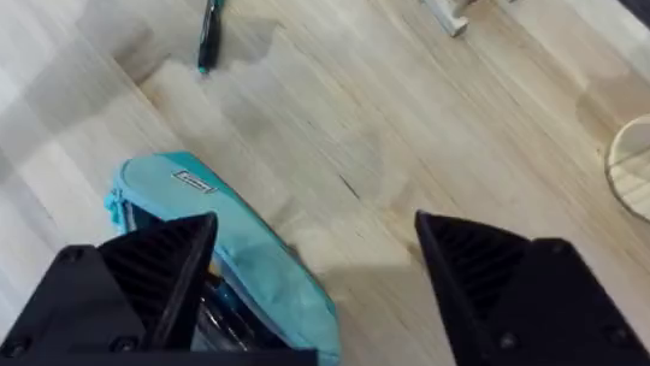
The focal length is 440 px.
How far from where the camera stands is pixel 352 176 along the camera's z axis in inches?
15.97

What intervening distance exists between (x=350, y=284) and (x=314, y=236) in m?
0.05

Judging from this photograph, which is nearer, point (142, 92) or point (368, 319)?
point (368, 319)

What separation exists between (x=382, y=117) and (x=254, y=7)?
168 millimetres

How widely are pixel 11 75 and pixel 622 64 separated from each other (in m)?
0.59

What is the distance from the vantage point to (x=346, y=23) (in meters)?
0.43

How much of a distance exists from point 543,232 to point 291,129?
24.4cm

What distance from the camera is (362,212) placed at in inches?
15.74

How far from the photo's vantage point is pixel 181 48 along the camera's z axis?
42.9 centimetres

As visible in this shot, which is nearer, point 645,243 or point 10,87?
point 645,243

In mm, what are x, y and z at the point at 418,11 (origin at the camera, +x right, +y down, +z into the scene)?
(90, -167, 433)

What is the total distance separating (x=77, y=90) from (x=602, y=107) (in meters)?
0.50

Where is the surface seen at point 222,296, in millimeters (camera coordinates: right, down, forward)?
(-82, 90, 346)

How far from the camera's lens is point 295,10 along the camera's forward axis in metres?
0.43

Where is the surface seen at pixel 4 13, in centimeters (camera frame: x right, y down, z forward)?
(-32.5, -17.2, 43.7)

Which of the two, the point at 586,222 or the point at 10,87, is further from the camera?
the point at 10,87

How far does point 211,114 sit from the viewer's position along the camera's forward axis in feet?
1.37

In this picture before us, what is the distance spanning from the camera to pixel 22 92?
1.387ft

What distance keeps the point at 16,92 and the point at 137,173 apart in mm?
210

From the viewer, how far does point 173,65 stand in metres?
0.43

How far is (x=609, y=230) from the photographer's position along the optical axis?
15.56 inches
